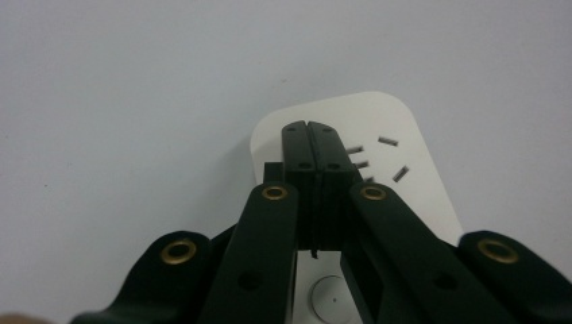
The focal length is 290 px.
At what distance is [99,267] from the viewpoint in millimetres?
128

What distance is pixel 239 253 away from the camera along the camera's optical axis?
0.058m

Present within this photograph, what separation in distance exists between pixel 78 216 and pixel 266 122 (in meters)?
0.100

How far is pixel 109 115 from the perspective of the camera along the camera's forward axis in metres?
0.157

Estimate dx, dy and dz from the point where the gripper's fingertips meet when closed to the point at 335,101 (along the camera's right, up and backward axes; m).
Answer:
(0.011, 0.027, -0.012)

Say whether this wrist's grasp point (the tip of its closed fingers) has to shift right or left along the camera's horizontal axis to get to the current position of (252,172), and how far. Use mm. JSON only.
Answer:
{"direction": "left", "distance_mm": 26}

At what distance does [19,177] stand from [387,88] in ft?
0.642

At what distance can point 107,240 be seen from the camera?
0.434ft

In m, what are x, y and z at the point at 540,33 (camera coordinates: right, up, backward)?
(0.152, 0.077, -0.174)

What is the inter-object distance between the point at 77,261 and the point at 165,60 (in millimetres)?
114

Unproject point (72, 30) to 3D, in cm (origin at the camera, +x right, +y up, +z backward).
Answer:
(-13.3, 8.2, -18.0)

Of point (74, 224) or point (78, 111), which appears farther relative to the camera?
point (78, 111)

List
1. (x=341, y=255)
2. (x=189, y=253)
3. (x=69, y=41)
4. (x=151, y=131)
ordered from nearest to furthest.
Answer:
(x=189, y=253)
(x=341, y=255)
(x=151, y=131)
(x=69, y=41)

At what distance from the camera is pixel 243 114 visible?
0.512 ft

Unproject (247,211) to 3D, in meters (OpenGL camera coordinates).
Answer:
(-0.009, -0.012, -0.070)

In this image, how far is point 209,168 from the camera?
0.145 meters

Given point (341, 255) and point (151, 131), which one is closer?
point (341, 255)

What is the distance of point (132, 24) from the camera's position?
0.181m

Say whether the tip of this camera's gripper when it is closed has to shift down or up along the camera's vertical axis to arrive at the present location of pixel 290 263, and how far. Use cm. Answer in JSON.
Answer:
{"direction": "down", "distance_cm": 1.7}

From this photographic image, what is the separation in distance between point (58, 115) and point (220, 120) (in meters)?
0.089

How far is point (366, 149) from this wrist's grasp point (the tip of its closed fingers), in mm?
23

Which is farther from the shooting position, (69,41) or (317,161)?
(69,41)

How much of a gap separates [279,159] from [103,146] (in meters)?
0.104

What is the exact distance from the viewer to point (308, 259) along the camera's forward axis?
0.088 metres

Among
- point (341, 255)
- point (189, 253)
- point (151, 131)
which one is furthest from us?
point (151, 131)

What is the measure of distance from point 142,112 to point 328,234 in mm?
124

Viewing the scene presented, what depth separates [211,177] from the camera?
0.143 metres
